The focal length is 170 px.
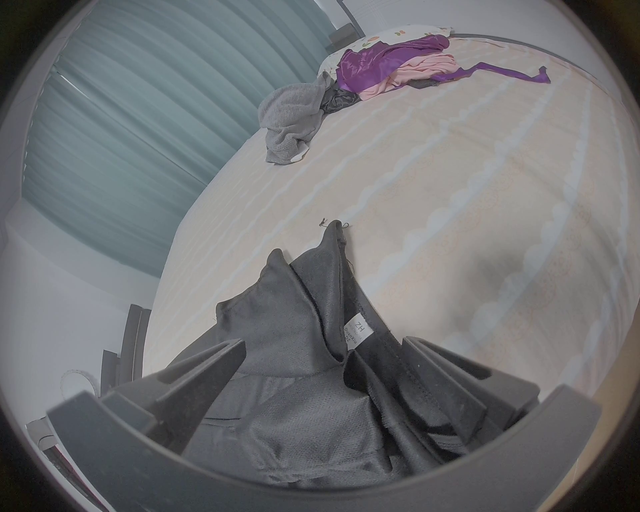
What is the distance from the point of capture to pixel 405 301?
0.118m

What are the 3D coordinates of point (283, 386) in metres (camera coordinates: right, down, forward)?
(-0.034, 0.121, 0.136)

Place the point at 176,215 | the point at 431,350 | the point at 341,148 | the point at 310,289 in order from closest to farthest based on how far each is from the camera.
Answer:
the point at 431,350 < the point at 310,289 < the point at 341,148 < the point at 176,215

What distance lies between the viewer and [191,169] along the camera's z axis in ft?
3.952

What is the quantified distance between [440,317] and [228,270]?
31.2 centimetres

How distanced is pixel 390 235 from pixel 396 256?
0.022m

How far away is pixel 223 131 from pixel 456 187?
162.8cm

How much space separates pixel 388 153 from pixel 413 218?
109 mm

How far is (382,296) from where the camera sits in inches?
5.12

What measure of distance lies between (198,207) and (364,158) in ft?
3.275

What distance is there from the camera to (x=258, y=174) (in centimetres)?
42.0

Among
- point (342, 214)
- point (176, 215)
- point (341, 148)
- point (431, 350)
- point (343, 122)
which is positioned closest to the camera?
point (431, 350)

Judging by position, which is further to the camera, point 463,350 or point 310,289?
point 310,289

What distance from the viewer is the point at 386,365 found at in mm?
102

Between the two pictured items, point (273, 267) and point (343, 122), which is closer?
point (273, 267)

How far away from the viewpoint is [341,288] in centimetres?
14.5

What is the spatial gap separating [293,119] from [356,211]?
0.293 m

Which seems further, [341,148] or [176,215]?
[176,215]

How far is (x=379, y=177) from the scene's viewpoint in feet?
0.594

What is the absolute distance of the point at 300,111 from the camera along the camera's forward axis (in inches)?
12.32

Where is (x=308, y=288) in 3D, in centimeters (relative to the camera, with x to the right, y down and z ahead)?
(-1.0, 3.0, 15.9)

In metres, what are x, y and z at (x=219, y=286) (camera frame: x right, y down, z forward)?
(-0.184, 0.055, 0.288)

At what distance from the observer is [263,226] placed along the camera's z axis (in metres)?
0.280
